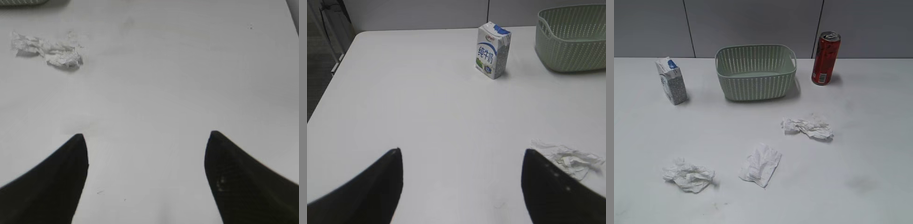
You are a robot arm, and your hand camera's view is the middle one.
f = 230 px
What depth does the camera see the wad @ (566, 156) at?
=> about 36.9 centimeters
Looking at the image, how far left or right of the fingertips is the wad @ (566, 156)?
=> right: 17.0 centimeters
